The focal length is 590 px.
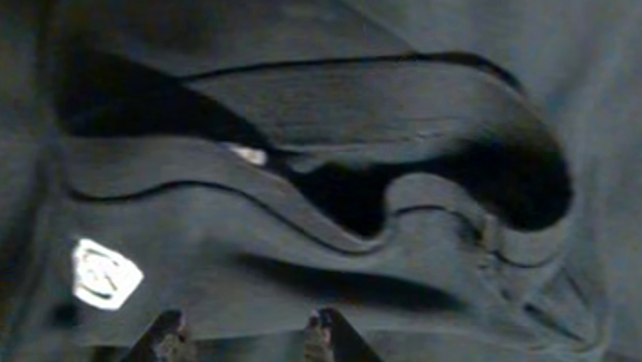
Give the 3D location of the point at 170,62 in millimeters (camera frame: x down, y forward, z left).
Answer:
(-32, 152, 40)

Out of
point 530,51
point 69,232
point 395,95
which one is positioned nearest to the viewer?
point 69,232

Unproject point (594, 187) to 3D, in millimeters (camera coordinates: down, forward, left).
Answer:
(1, 208, -90)

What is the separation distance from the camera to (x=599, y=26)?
0.650 ft

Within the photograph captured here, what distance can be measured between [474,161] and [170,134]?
0.084 metres

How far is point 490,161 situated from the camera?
0.553 ft

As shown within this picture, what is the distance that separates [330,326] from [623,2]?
0.553 ft

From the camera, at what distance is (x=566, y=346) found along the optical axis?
21.3 centimetres

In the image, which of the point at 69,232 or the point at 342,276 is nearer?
the point at 69,232

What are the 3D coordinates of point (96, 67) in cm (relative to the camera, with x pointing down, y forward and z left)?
(-2.9, 14.6, 5.9)

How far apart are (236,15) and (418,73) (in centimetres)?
5.2

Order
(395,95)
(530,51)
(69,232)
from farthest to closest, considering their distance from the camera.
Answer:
(530,51)
(395,95)
(69,232)

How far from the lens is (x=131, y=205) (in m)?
0.133

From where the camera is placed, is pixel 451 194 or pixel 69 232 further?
pixel 451 194

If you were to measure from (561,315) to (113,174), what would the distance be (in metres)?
0.144

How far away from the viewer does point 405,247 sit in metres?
0.171

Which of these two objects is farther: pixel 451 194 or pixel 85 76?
pixel 451 194

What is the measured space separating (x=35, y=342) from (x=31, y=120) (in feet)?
0.189

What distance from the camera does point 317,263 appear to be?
0.162 metres

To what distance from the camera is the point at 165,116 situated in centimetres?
14.4

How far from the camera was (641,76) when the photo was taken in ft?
0.688

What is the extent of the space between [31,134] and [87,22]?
33 mm

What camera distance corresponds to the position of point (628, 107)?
0.691 feet
